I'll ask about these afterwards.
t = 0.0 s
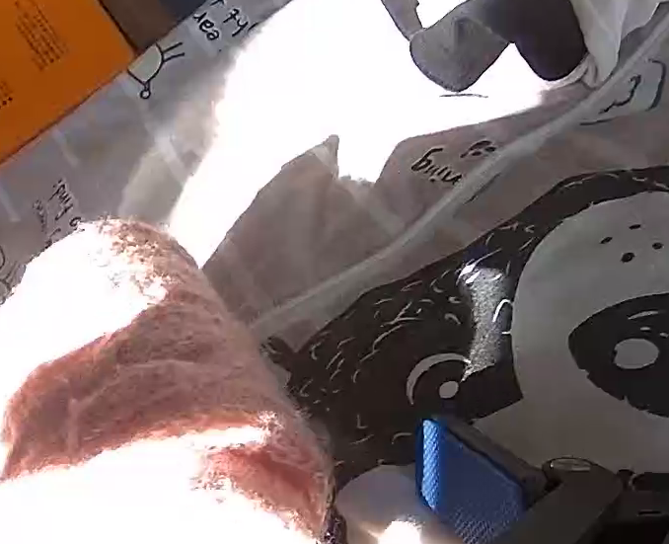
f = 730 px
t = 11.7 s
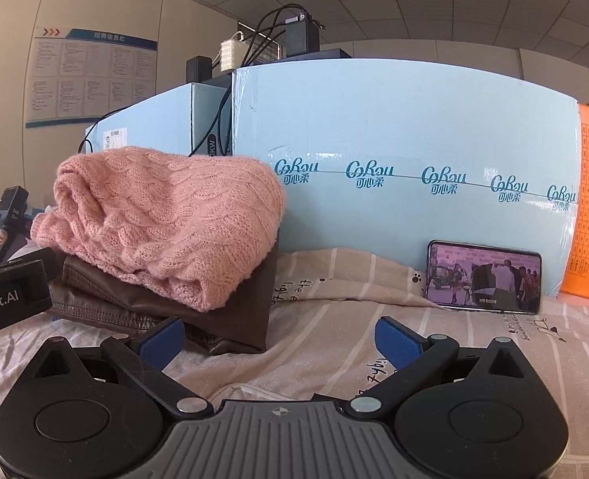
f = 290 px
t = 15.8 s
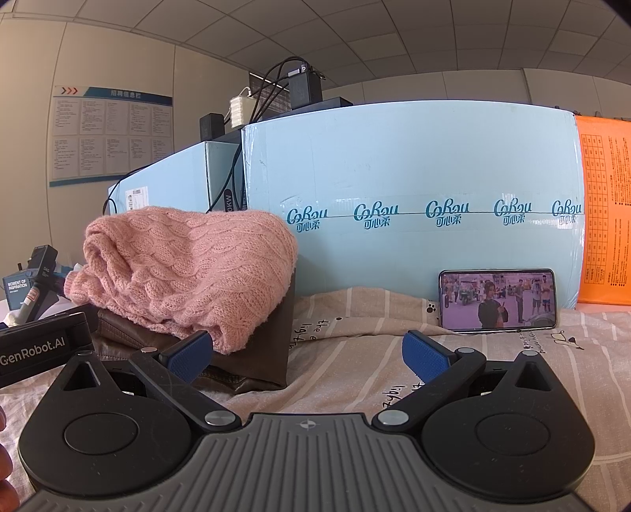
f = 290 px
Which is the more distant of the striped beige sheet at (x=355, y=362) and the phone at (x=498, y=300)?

the phone

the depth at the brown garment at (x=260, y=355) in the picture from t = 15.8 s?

about 22.6 centimeters

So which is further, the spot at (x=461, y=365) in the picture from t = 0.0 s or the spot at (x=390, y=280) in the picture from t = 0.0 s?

the spot at (x=390, y=280) in the picture from t = 0.0 s

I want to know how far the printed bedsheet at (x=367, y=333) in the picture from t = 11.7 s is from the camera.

about 23.6 centimeters

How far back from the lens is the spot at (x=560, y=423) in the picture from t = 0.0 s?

about 14.4 centimeters

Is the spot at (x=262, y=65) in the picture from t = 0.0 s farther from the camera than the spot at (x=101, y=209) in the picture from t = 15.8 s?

no

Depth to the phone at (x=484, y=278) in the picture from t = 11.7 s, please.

about 29.0 centimeters

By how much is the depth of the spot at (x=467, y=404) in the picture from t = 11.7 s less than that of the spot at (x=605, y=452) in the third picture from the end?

8.4 centimeters

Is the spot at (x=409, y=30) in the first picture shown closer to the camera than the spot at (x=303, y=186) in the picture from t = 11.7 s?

yes

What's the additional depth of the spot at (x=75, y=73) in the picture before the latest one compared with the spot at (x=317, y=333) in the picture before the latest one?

about 122.0 centimeters

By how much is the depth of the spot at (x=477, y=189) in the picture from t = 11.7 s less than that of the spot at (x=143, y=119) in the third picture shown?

172.9 centimeters

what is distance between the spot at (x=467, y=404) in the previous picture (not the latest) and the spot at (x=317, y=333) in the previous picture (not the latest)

about 19.0 centimeters

